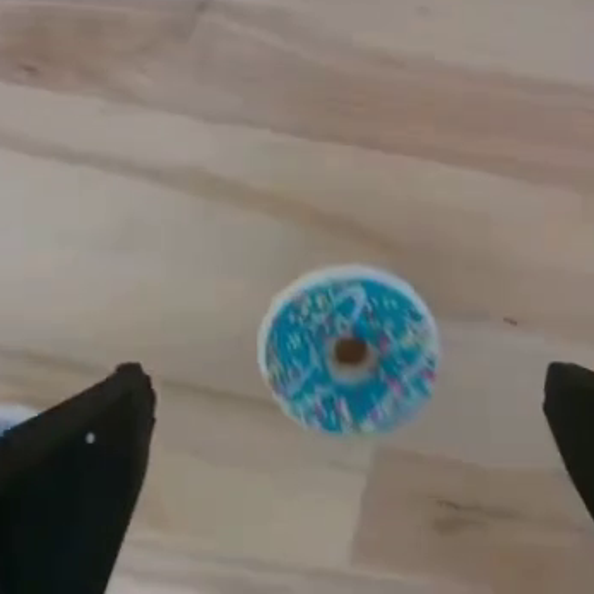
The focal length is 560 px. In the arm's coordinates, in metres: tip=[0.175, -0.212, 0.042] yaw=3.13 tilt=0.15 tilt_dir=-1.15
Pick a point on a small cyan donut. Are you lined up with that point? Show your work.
Small cyan donut: at (348, 355)
Spot straight below the gripper: (351, 329)
Gap right in the picture: about 0.000 m
Gap up in the picture: about -0.007 m
Picture right, in the arm's axes = (cos(yaw), sin(yaw)) = (cos(3.13), sin(3.13)) = (-1.000, 0.012)
Picture up, in the arm's axes = (-sin(yaw), cos(yaw)) = (-0.012, -1.000)
Move = gap right * picture right + gap up * picture up = 0.000 * (-1.000, 0.012) + (-0.007) * (-0.012, -1.000) = (0.000, 0.007) m
Goal = tip + move = (0.175, -0.212) + (0.000, 0.007) = (0.175, -0.205) m
Length of the move = sqrt(0.000^2 + 0.007^2) = 0.007 m
Lined up (within 0.02 m)? 0.007 < 0.02, so yes
